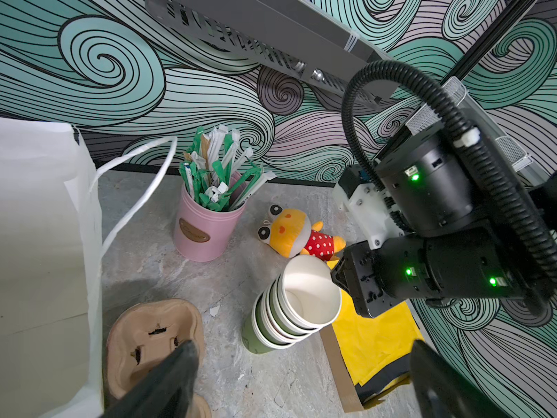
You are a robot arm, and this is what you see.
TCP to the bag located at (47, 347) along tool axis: 0.143 meters.
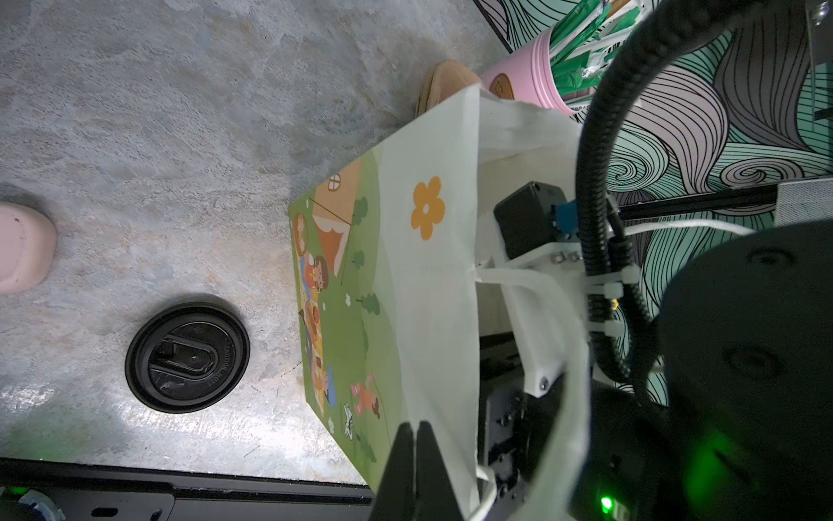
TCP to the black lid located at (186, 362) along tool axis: 0.132 meters.
